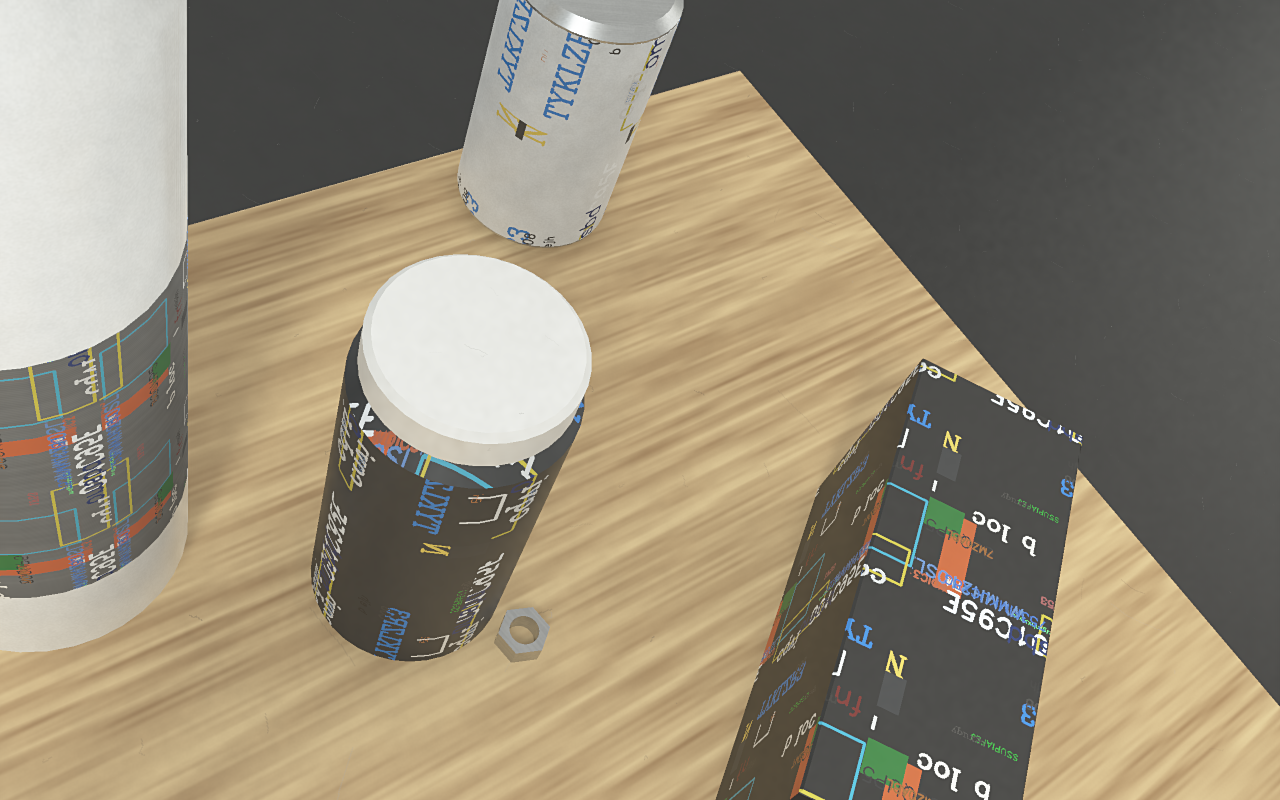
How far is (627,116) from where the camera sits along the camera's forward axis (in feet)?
1.60

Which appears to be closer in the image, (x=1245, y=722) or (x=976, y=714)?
(x=976, y=714)

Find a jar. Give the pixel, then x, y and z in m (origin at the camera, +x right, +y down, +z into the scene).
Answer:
[444, 451], at (-0.049, 0.013, 0.317)

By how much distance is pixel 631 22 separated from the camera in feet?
1.48

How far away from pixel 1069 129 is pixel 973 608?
2.09 m

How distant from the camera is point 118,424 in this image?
0.31m

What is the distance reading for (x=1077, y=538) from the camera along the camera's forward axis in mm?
539

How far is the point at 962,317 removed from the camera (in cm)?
193.5

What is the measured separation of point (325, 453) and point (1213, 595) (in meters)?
1.62

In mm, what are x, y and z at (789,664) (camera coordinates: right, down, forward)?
(49, 87, 417)

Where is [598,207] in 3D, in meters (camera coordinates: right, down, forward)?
(-0.018, -0.081, 0.534)

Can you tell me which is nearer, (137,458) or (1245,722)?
(137,458)

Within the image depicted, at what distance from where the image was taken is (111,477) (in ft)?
1.08

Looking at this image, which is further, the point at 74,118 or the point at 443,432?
the point at 443,432

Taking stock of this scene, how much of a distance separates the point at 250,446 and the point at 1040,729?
313mm

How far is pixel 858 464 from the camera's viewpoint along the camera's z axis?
18.10 inches

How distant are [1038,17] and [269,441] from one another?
7.644 feet

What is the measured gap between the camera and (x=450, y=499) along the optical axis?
33.0cm
